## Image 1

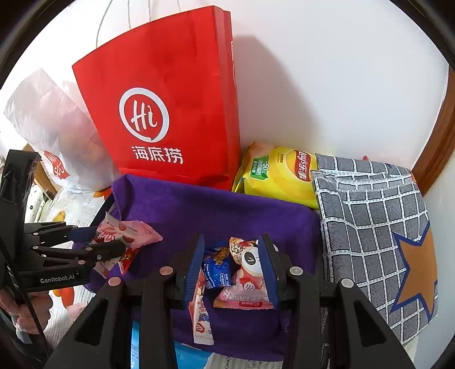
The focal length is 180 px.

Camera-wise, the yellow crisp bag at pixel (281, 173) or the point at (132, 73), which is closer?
the point at (132, 73)
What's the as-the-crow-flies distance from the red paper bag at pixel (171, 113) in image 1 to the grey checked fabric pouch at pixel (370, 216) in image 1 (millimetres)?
322 mm
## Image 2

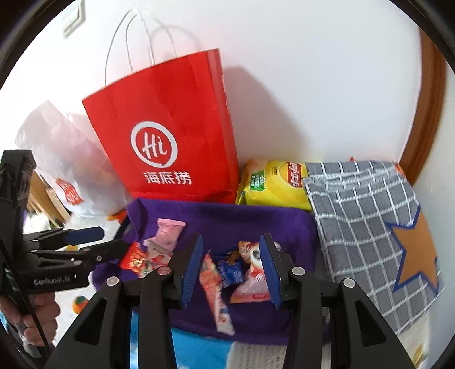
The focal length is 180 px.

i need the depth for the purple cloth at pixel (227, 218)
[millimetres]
302 mm
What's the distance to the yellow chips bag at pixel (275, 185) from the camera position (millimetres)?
308 mm
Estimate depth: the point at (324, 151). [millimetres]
338 mm
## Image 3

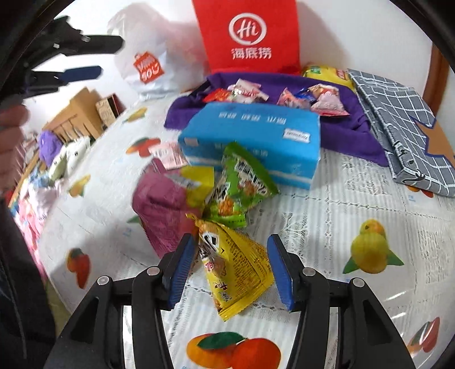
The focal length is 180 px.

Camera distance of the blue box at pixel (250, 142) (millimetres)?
163 mm
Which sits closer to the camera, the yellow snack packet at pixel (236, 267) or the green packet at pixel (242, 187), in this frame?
the yellow snack packet
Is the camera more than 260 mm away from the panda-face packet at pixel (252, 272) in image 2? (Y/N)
N
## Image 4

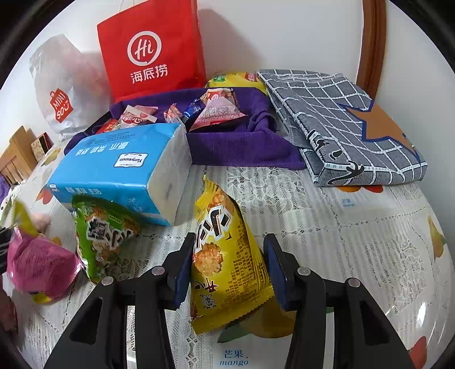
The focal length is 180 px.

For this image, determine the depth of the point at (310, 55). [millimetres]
326 mm
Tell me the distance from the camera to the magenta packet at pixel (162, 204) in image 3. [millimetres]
137 mm
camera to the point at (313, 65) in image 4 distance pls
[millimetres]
349 mm
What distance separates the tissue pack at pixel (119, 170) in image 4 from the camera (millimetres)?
109 mm
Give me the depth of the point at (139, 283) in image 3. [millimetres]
63 mm
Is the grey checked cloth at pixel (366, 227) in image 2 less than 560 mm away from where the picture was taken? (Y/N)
Y
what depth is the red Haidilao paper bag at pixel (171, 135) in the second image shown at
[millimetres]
225 mm
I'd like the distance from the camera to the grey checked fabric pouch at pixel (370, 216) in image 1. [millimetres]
214 mm
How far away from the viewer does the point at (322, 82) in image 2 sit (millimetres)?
238 mm
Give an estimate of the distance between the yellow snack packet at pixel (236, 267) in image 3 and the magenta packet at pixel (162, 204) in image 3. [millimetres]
77 mm
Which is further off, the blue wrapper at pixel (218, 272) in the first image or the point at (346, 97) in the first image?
the point at (346, 97) in the first image
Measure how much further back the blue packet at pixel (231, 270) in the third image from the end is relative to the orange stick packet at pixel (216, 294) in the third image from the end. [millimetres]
31 mm
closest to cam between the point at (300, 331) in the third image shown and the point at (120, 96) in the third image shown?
the point at (300, 331) in the third image shown
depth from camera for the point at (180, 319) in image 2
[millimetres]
185 mm
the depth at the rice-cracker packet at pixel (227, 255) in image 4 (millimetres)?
83 mm
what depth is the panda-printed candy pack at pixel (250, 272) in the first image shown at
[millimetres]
159 mm
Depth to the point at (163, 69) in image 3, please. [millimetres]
345 mm
